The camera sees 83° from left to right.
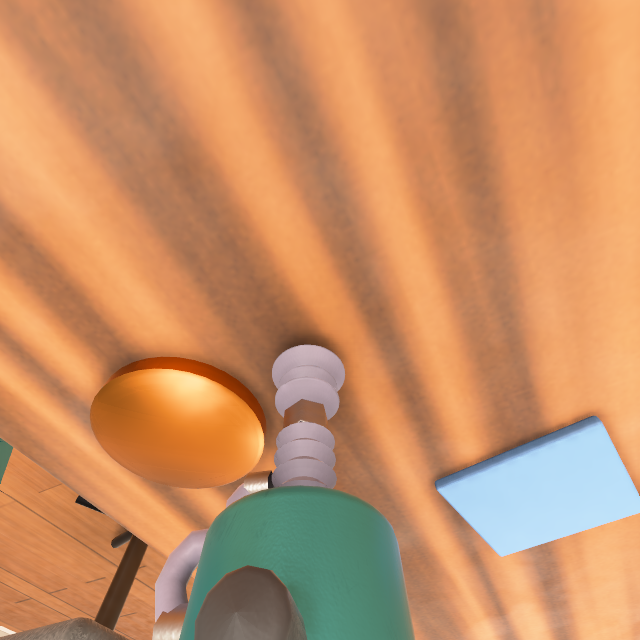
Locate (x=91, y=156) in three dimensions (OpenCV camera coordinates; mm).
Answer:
(-60, -43, 95)

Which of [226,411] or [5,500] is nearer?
[226,411]

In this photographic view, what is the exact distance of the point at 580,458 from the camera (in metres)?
0.146

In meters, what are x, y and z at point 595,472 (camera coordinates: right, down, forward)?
(0.114, 0.063, 0.150)

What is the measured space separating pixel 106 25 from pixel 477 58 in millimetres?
85

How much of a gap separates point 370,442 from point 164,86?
5.41 inches

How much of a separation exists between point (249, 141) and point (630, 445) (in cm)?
18.4

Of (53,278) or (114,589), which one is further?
(114,589)

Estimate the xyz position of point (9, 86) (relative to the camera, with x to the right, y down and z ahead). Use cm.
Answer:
(-7.5, -5.7, 8.8)

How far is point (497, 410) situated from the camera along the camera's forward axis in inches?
5.50

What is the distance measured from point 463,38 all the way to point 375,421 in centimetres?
12.2

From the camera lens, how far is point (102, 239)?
0.107 meters

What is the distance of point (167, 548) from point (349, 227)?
7.77 inches

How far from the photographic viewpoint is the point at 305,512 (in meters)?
0.062

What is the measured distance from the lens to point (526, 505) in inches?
6.39

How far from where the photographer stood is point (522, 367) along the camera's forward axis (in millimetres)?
129

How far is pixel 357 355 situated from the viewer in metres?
0.127

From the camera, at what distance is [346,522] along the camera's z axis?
6.2cm

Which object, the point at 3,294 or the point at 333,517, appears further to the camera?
the point at 3,294

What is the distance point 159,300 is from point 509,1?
11.9cm

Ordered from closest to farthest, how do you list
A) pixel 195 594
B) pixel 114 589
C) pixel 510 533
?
pixel 195 594
pixel 510 533
pixel 114 589

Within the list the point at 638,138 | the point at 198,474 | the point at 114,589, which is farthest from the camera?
the point at 114,589

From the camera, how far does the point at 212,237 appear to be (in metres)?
0.106
